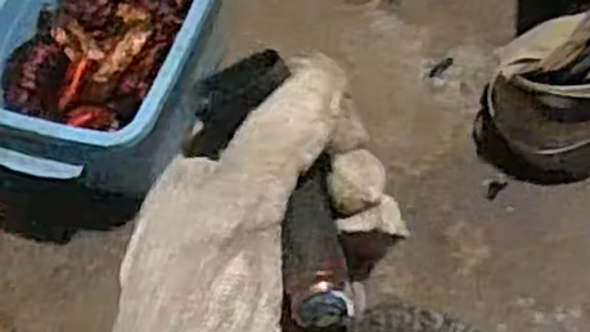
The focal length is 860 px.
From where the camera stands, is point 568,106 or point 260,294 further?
point 568,106

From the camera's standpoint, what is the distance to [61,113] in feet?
2.796

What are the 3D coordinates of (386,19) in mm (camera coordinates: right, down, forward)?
(102, -162, 949)

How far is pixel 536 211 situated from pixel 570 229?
3.7cm

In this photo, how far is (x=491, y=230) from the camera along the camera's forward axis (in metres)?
0.835

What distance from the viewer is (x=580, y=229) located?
0.843 metres

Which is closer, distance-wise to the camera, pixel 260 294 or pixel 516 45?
pixel 260 294

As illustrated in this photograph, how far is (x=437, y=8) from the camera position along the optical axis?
96.0 centimetres

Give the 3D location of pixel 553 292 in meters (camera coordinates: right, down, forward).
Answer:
(0.246, 0.121, 0.807)

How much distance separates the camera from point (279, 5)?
3.074 feet

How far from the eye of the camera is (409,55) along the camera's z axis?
0.928 metres

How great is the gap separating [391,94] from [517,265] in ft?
0.715

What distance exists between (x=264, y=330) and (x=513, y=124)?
0.633 m

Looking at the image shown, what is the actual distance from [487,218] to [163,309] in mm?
632

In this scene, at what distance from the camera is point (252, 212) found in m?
0.261

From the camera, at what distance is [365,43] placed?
930 millimetres

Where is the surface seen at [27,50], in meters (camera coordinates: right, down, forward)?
(-0.257, -0.113, 0.867)

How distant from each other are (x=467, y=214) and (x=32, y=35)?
0.460 metres

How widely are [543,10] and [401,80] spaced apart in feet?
0.692

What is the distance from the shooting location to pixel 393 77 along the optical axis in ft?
2.963
